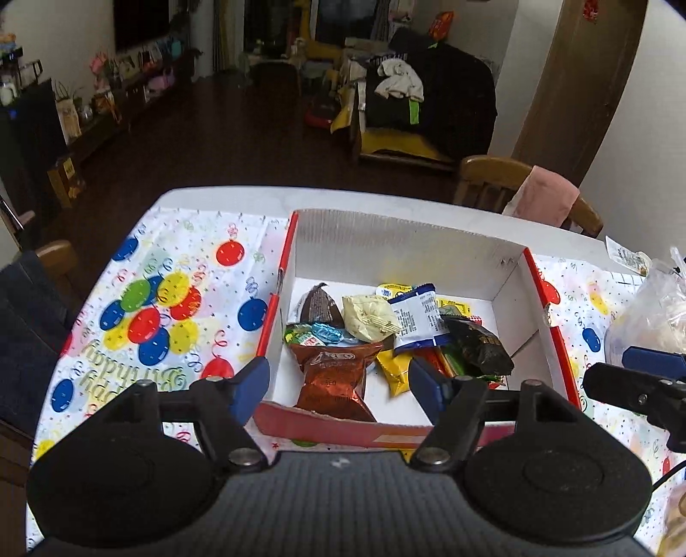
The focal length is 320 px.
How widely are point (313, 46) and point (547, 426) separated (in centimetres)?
465.4

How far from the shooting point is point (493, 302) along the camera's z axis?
0.413m

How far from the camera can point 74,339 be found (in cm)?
30.7

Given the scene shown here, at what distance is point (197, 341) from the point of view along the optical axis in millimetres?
336

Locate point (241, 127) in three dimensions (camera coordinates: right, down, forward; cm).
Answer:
(-79.7, -128.2, 229.6)

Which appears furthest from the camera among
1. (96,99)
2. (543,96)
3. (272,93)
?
(272,93)

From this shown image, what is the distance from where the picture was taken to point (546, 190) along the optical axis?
689 millimetres

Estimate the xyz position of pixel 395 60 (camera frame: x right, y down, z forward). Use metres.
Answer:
(0.334, -1.328, 1.537)

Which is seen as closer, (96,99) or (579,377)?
(579,377)

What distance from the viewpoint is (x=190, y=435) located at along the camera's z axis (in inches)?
10.52

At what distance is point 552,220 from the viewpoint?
2.360 ft

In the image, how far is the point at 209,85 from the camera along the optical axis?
3.167 m

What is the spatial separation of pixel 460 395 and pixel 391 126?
74.23 inches

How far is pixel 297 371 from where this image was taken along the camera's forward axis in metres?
0.329

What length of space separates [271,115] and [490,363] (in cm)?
281.9

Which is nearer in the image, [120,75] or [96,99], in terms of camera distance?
[96,99]

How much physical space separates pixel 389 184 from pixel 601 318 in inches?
63.73

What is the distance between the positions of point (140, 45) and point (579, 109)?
13.823 ft

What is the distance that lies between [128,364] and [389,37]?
4.749 m

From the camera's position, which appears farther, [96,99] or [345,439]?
[96,99]

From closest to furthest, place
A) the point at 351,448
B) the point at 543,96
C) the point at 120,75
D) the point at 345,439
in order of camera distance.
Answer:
the point at 345,439 → the point at 351,448 → the point at 543,96 → the point at 120,75

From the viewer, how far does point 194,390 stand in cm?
8.9

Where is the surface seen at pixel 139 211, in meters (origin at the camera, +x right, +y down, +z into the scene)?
(-1.142, -0.419, 1.541)
